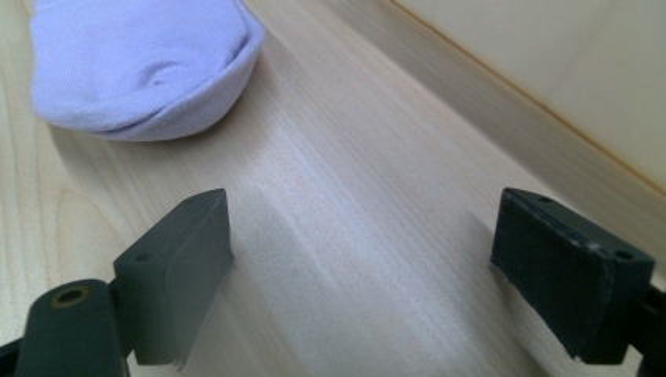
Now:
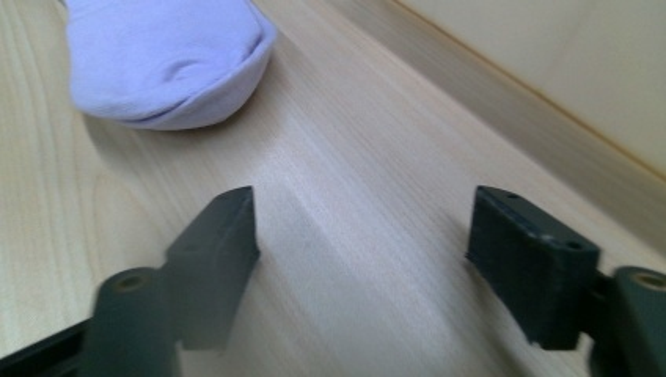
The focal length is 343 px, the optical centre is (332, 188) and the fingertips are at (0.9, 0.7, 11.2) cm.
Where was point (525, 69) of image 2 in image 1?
[530, 79]
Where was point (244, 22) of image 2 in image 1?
[229, 21]
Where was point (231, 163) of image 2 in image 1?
[212, 177]
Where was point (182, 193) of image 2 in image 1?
[157, 210]
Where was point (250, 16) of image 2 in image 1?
[236, 14]
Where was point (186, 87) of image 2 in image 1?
[161, 95]
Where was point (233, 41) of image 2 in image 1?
[216, 42]
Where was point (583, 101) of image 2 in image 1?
[591, 115]
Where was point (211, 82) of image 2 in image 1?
[190, 90]
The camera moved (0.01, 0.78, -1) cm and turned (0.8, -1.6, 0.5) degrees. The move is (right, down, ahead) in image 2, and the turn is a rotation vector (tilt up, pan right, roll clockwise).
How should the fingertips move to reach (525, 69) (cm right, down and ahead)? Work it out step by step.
Match in image 1: (530, 79)
Lens distortion: small
Without the rotation = (530, 79) rotated by (-0.8, 1.6, -0.5) degrees = (541, 81)
Disparity in x = 541 - 525 = 16 px
Pixels from centre = 541 - 332 = 209 px
Depth = (focal length * move right - pixels from centre * move ahead) / disparity = (343 * 0.01 - 209 * (-1)) / 16 = (3.43 - (-209)) / 16 = 212.43 / 16 = 13.3 cm
Right of the camera = (x - centre x) * depth / focal length = (525 - 332) * 13.3 / 343 = 7.5 cm
Down from the camera = (y - centre y) * depth / focal length = (69 - 188) * 13.3 / 343 = -4.6 cm
From the fingertips = (right, down, depth) - fingertips = (7.5, -4.6, 13.3) - (0.9, 0.7, 11.2) = (6.6, -5.3, 2.1) cm
Between the fingers? no
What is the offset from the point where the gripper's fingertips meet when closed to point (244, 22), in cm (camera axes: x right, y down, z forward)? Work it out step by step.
Match in image 1: (229, 21)
Lens distortion: small
Without the rotation = (229, 21) rotated by (-0.8, 1.6, -0.5) degrees = (239, 29)
Disparity in y = 29 - 22 = 7 px, too small to triangulate
Depth by eye ≈ 14.2 cm
Right of the camera = (x - centre x) * depth / focal length = (244 - 332) * 14.2 / 343 = -3.6 cm
Down from the camera = (y - centre y) * depth / focal length = (22 - 188) * 14.2 / 343 = -6.9 cm
From the fingertips = (right, down, depth) - fingertips = (-3.6, -6.9, 14.2) - (0.9, 0.7, 11.2) = (-4.5, -7.6, 3.0) cm
Between the fingers? no
